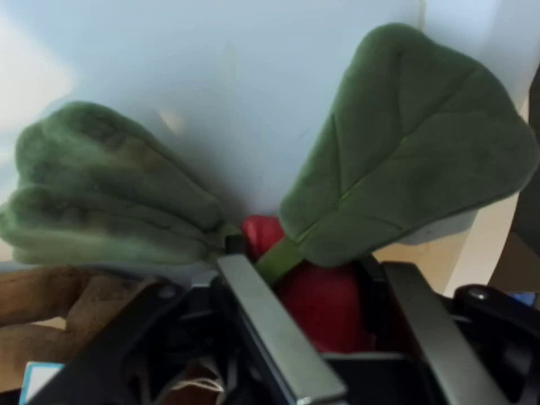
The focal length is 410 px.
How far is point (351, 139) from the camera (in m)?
0.124
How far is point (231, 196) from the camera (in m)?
0.178
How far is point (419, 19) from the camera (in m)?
0.137
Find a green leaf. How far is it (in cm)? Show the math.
Pixel: (425, 152)
Endpoints: (373, 250), (472, 59)
Apparent size = √((472 - 373)² + (250 - 59)²) = 215 px
True size ≈ 6.5 cm
Distance = focal length · true size / apparent size = 410 · 6.5 / 215 = 12.4 cm
